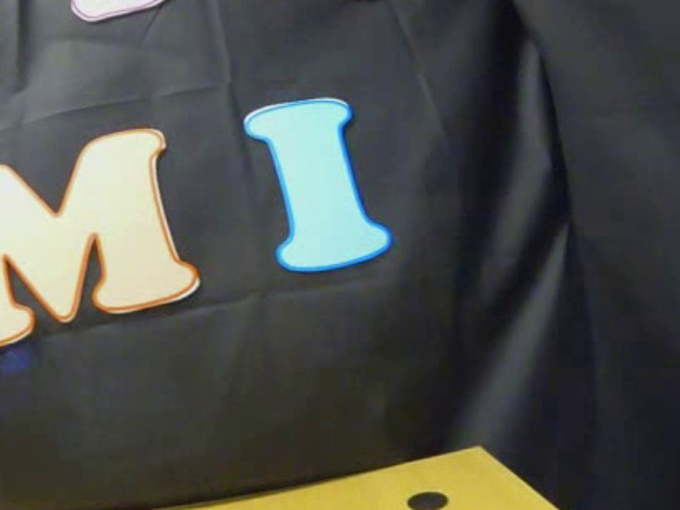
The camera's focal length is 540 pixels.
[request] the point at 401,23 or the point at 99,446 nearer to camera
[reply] the point at 99,446
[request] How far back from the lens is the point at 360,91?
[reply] ~88.0 cm
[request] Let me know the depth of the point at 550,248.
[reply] ~92.0 cm
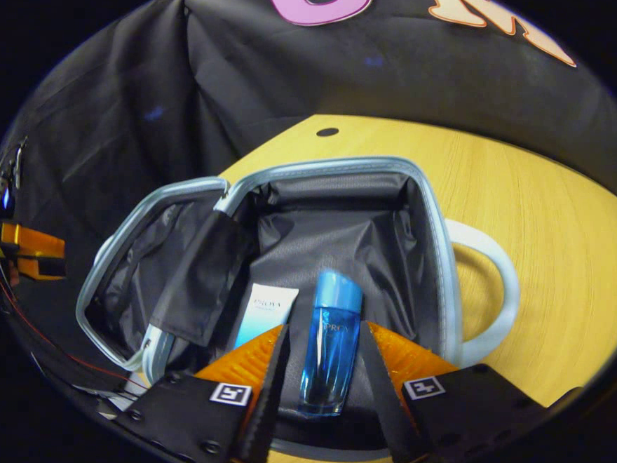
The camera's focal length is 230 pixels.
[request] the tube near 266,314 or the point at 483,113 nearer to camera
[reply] the tube near 266,314
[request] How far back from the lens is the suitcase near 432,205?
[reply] ~17.7 cm
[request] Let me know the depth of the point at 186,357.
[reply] ~15.1 cm
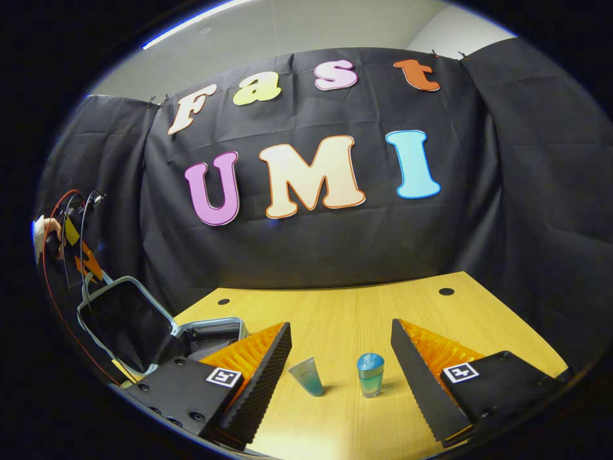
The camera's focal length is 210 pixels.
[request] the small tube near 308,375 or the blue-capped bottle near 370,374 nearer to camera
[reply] the blue-capped bottle
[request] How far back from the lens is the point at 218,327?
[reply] ~48.4 cm
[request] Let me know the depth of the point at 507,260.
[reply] ~57.6 cm
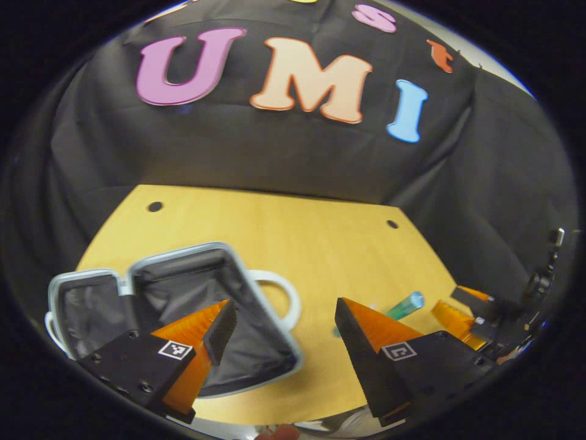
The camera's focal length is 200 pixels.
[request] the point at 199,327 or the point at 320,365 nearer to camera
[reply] the point at 199,327
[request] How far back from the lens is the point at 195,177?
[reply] ~57.6 cm
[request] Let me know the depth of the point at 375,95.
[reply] ~43.5 cm
